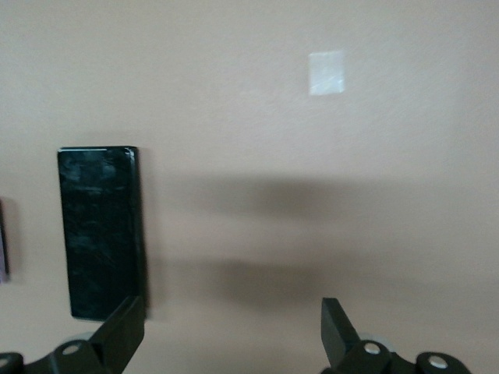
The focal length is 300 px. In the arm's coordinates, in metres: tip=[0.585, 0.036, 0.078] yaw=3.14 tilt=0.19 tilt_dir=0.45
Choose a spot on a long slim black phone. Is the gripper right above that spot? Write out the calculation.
Long slim black phone: at (99, 181)
Going straight down, the gripper lands at: (257, 248)
Offset right in the picture ≈ -0.131 m
Offset up in the picture ≈ 0.057 m
Picture right, in the arm's axes = (cos(yaw), sin(yaw)) = (cos(3.14), sin(3.14)) = (-1.000, 0.002)
Picture up, in the arm's axes = (-sin(yaw), cos(yaw)) = (-0.002, -1.000)
Move = offset right × picture right + offset up × picture up = -0.131 × (-1.000, 0.002) + 0.057 × (-0.002, -1.000) = (0.131, -0.057) m
New position = tip + move = (0.585, 0.036) + (0.131, -0.057) = (0.716, -0.021) m
Length of the move = √(0.131² + (-0.057)²) = 0.143 m
Lined up (within 0.02 m)? 0.143 ≥ 0.02, so no
